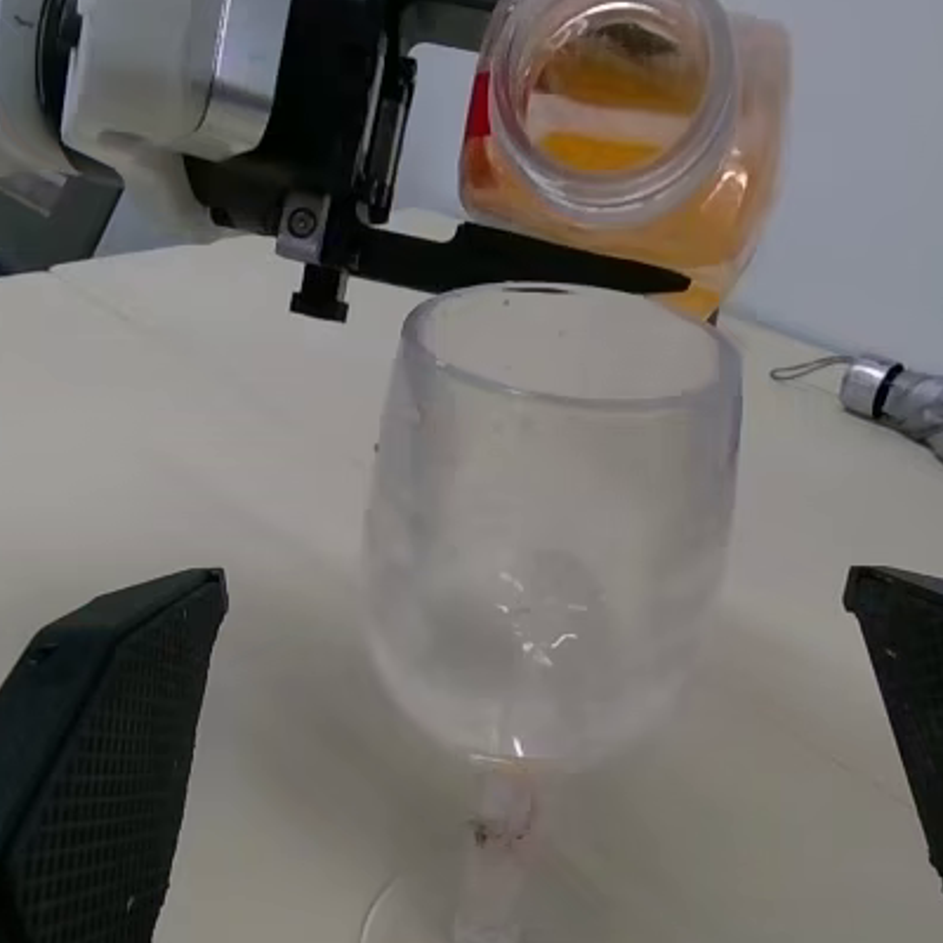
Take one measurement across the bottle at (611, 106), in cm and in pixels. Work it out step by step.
Actual size ≈ 5.4 cm
Edge pixels: (483, 49), (776, 180)
Size in the image = √((776 - 483)² + (180 - 49)²) = 321 px
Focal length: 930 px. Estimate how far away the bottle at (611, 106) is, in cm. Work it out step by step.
Depth = focal length × actual size / size in the image = 930 × 5.4 / 321 = 15.6 cm
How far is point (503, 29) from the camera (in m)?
0.150
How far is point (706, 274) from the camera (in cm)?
17.6
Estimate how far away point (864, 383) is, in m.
0.529
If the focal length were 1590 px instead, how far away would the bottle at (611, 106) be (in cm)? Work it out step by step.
Depth = focal length × actual size / size in the image = 1590 × 5.4 / 321 = 26.7 cm
